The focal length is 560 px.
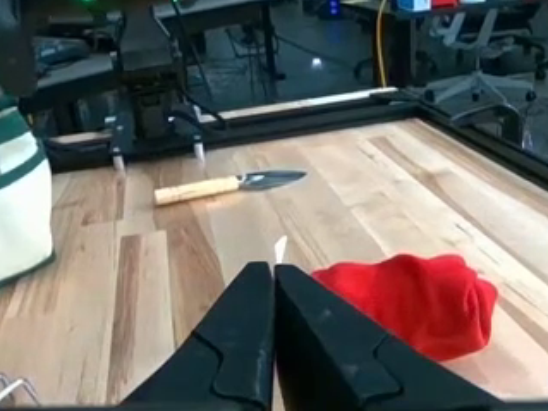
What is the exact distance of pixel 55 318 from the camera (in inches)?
16.52

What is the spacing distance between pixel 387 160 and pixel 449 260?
320 millimetres

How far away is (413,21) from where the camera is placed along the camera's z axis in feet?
8.703

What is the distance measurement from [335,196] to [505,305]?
0.727ft

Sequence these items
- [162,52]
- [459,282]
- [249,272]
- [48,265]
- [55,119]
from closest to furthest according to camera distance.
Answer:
[249,272]
[459,282]
[48,265]
[162,52]
[55,119]

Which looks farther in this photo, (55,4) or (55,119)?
(55,119)

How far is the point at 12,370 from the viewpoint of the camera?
36.9cm

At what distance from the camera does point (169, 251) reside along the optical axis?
504 mm

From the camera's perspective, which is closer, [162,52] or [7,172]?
[7,172]

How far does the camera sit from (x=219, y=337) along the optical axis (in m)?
0.073

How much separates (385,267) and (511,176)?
12.00 inches

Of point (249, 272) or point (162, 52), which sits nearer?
point (249, 272)

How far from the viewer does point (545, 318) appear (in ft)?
1.249

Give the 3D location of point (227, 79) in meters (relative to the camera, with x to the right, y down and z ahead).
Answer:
(-0.282, -0.750, 3.297)

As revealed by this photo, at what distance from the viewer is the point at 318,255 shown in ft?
1.575

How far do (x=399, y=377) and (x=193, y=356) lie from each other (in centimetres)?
2.4

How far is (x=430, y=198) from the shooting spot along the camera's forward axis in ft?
1.833

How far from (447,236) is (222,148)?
0.355 metres

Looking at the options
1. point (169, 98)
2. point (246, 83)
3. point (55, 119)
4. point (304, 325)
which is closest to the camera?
point (304, 325)

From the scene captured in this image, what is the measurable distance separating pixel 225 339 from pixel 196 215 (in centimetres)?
50.5

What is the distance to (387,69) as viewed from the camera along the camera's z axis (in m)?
2.863

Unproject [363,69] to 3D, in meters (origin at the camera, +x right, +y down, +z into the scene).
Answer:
(0.531, -0.820, 3.395)

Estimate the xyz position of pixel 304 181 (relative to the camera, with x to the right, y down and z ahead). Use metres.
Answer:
(0.033, -0.027, 0.625)
